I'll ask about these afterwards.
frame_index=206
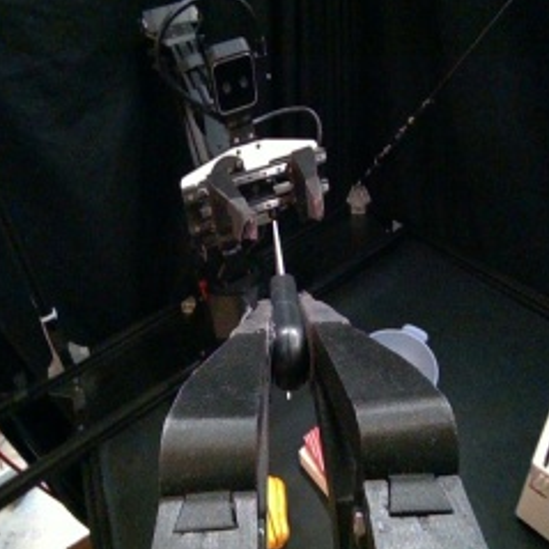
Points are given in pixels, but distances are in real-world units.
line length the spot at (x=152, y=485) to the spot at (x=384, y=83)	32.3 inches
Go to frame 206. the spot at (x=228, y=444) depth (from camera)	2.8 inches
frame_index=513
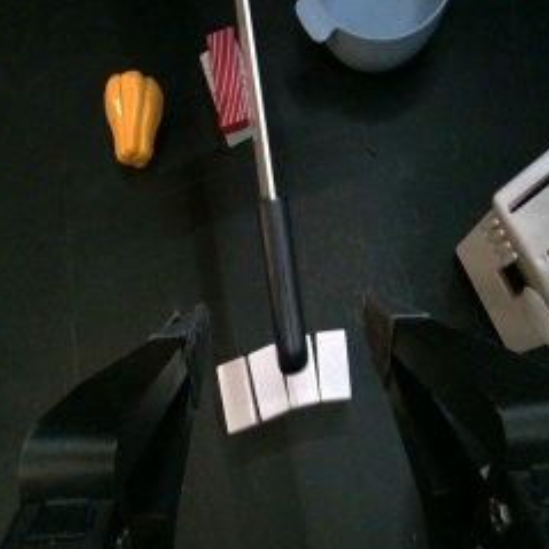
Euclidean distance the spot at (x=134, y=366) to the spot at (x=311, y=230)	9.7 inches
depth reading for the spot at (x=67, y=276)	13.5 inches
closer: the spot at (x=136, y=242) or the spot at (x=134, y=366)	The spot at (x=134, y=366)
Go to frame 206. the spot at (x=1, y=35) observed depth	24.5 inches
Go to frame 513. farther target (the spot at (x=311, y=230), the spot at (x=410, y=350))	The spot at (x=311, y=230)
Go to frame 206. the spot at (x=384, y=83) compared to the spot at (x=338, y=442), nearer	The spot at (x=338, y=442)
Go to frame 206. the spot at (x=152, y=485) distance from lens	22.2 inches
